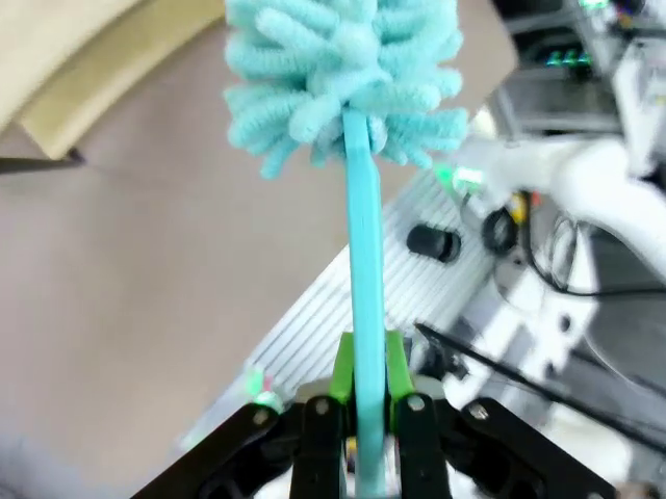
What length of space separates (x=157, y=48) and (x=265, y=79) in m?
0.238

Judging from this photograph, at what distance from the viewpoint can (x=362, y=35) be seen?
0.346 ft

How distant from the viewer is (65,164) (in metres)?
0.380

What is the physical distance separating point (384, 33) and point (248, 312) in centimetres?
49.0

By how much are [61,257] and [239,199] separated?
260mm

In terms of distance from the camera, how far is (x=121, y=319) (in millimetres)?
459

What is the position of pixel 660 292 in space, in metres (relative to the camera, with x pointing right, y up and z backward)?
(0.560, -0.063, -0.471)

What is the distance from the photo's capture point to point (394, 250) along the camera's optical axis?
2.781 ft

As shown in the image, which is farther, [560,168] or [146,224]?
[560,168]

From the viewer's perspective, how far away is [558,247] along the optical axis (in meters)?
1.008

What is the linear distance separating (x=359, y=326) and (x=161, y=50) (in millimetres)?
310

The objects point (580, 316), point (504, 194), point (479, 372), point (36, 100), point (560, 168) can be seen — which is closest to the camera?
point (36, 100)

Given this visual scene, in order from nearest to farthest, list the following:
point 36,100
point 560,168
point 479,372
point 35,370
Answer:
1. point 36,100
2. point 35,370
3. point 560,168
4. point 479,372

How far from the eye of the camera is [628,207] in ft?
1.669

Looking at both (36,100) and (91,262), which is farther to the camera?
(91,262)

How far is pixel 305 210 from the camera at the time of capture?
1.842 feet

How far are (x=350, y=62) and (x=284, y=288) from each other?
485 millimetres

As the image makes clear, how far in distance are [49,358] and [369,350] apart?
52.6 centimetres

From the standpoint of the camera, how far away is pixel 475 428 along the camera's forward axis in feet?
0.296

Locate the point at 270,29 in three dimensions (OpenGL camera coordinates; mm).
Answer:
(-21, 73, -105)

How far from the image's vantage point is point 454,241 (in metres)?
0.816

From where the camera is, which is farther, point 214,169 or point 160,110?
point 214,169

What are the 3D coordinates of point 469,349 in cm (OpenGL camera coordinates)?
(25.4, -17.6, -66.0)
